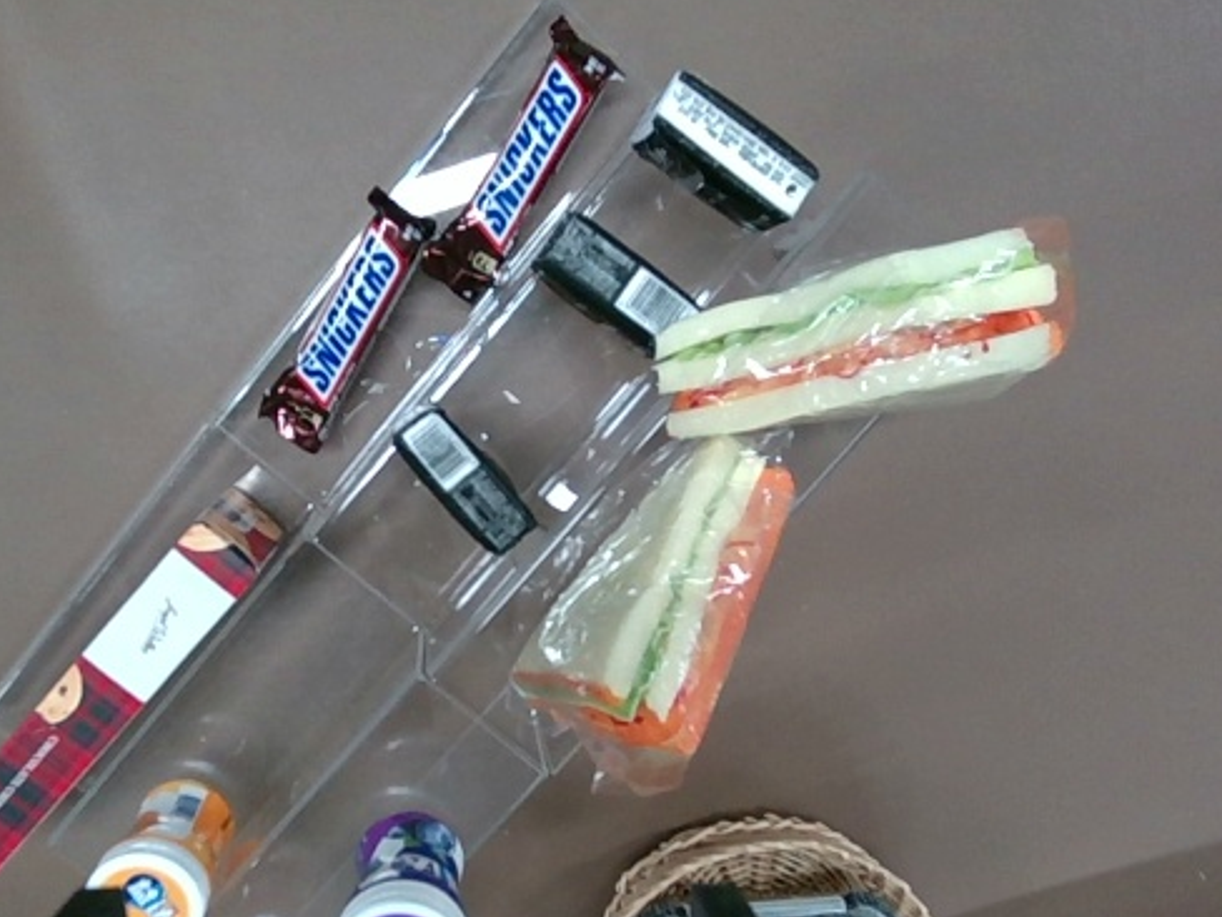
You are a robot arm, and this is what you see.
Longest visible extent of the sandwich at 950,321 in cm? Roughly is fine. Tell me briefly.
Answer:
15 centimeters, roughly.
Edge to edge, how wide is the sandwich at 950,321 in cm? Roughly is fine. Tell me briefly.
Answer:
The sandwich at 950,321: about 5 centimeters.
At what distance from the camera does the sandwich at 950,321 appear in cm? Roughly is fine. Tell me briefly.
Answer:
The depth is 33 centimeters.
